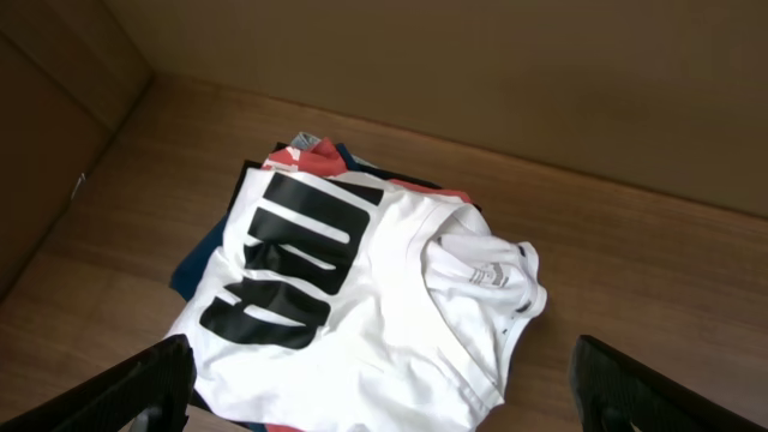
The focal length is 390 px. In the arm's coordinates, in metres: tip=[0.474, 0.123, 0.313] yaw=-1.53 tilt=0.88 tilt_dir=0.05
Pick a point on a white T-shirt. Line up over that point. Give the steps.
White T-shirt: pixel (361, 313)
Going straight down, the gripper lands at: (386, 380)
Offset right in the image: about -0.017 m
Offset up in the image: about 0.043 m
Image right, in the arm's axes = (cos(yaw), sin(yaw)) = (cos(-1.53), sin(-1.53)) = (0.041, -0.999)
Image up, in the arm's axes = (-sin(yaw), cos(yaw)) = (0.999, 0.041)
Move = offset right * image right + offset up * image up = -0.017 * (0.041, -0.999) + 0.043 * (0.999, 0.041) = (0.042, 0.019) m
Target = tip + move = (0.474, 0.123) + (0.042, 0.019) = (0.516, 0.142) m
Length of the move = sqrt(0.042^2 + 0.019^2) = 0.046 m
Lined up already (within 0.02 m)? 0.046 >= 0.02, so no
